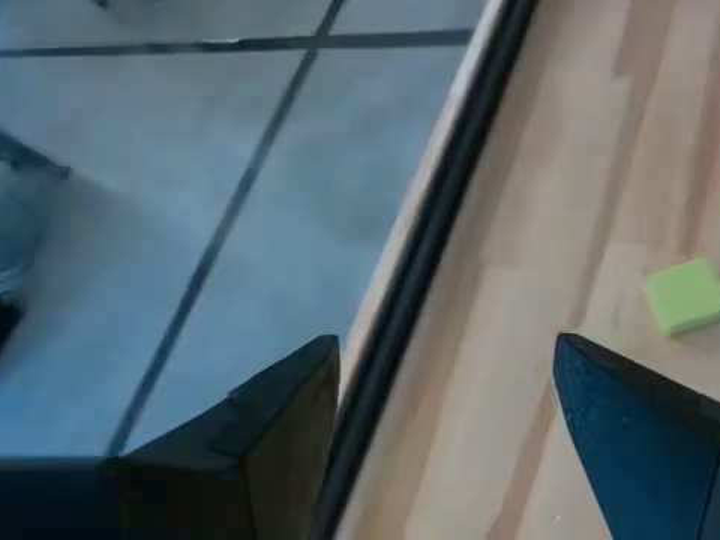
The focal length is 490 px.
Distance from the claw tips to the dark frame rail at column 437, row 255 is estimated at 21.6 cm.
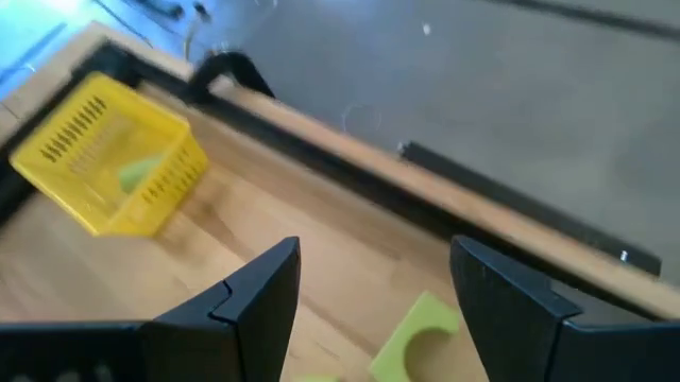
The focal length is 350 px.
Distance from the claw tips to the green arch block at column 402, row 337 is estimated at 12.6 cm.
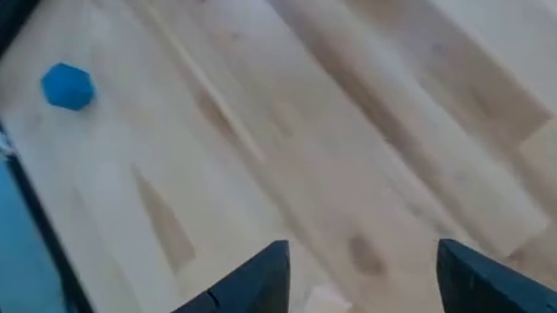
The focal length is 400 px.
Distance from the claw tips to the blue block is estimated at 39.0 cm.
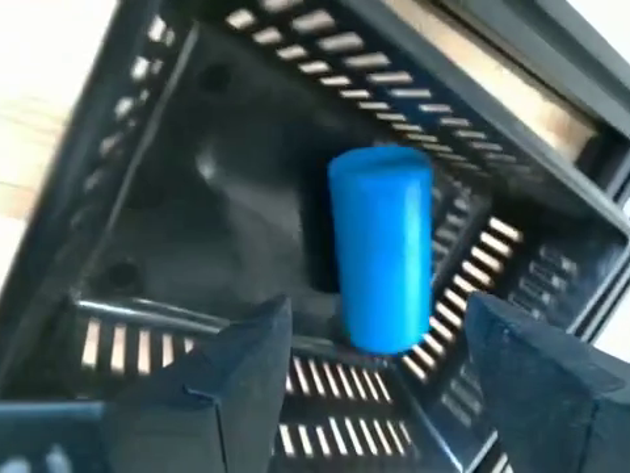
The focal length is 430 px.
Distance from the claw tips to the blue cylinder is estimated at 2.9 cm.
